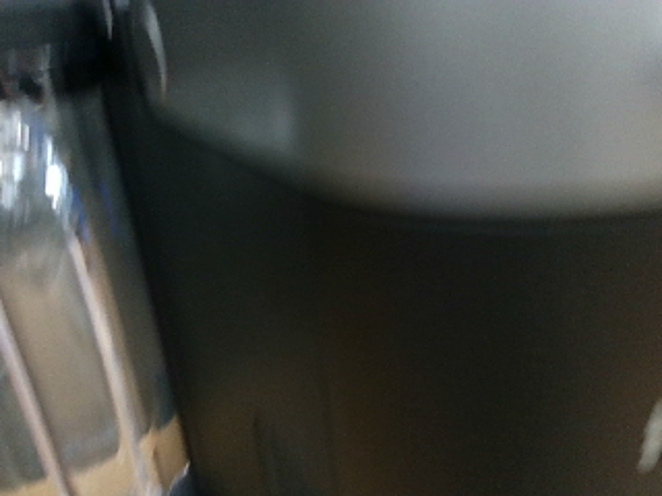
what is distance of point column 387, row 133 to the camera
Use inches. ~3.8 inches
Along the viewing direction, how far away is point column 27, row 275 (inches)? ~6.6 inches
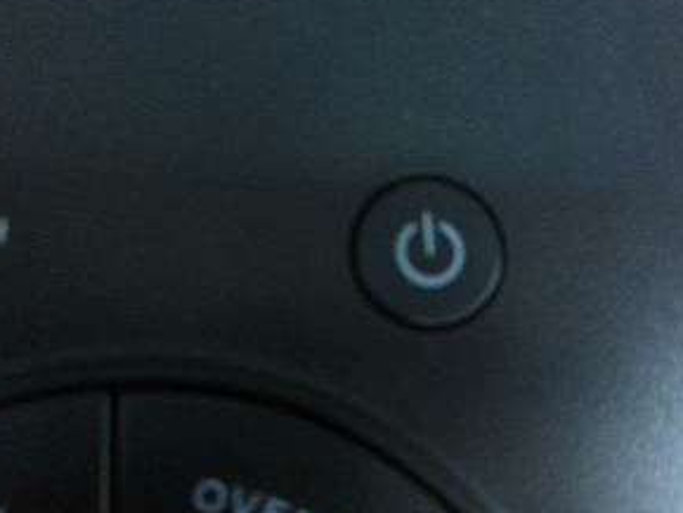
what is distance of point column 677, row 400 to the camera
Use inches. ~2.2 inches
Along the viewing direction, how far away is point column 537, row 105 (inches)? ~2.4 inches
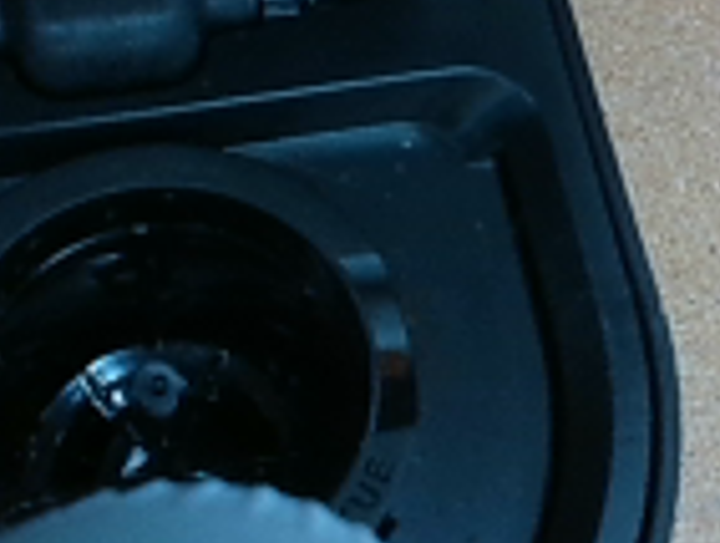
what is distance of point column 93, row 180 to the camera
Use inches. ~7.4 inches
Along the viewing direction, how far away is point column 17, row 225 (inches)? ~7.3 inches
